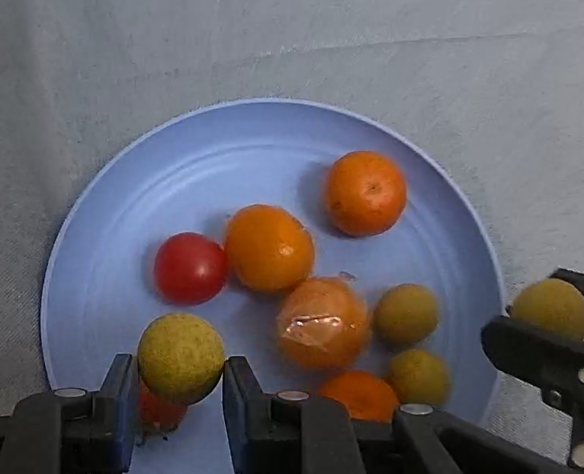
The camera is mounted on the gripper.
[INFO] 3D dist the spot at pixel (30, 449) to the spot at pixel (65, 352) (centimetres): 15.4
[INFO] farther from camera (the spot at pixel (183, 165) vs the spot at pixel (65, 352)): spot at pixel (183, 165)
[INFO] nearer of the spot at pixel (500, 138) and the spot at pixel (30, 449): spot at pixel (30, 449)
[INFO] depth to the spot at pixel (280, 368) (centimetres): 24.2
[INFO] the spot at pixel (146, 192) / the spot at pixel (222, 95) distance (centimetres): 8.0
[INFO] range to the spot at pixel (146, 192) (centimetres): 26.0
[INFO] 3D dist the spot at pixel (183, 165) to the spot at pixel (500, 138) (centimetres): 18.3
